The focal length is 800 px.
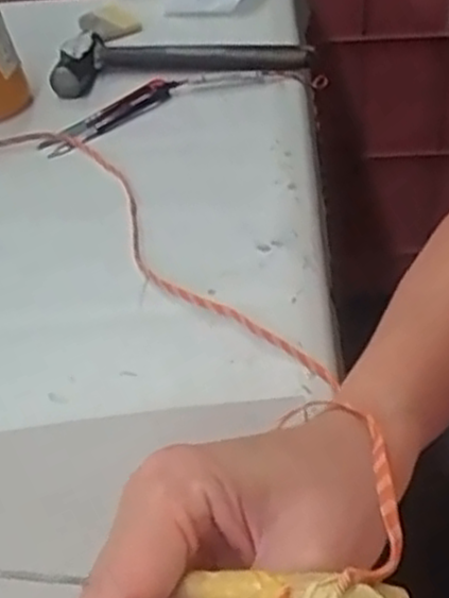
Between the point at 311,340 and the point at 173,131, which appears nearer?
the point at 311,340

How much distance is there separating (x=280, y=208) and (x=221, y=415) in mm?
168

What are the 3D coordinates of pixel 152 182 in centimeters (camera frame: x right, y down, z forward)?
(-4.5, -7.5, 52.2)

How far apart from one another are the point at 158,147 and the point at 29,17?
0.949ft

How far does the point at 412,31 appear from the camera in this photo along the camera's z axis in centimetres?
119.7

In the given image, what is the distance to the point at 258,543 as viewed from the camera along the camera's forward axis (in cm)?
23.5

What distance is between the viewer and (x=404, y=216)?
1.370m

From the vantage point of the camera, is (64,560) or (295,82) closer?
(64,560)

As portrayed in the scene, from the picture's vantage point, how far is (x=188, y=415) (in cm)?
36.0

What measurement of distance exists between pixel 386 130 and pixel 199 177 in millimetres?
862

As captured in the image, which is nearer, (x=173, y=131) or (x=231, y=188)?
(x=231, y=188)

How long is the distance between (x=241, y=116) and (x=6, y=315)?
0.770ft

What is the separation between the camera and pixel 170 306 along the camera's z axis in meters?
0.428

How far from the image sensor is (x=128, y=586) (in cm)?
21.0

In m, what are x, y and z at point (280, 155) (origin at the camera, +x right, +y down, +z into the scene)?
(0.037, -0.094, 0.527)

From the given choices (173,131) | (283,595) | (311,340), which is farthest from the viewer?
(173,131)

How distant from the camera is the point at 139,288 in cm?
44.1

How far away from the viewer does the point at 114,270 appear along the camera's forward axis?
453mm

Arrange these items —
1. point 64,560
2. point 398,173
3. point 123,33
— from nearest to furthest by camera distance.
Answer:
point 64,560 → point 123,33 → point 398,173

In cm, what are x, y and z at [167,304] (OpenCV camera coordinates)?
(-3.0, 0.3, 42.9)

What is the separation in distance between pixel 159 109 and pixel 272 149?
0.105 m

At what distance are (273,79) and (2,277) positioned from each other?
0.268 meters

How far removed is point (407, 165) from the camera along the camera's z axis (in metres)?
1.347
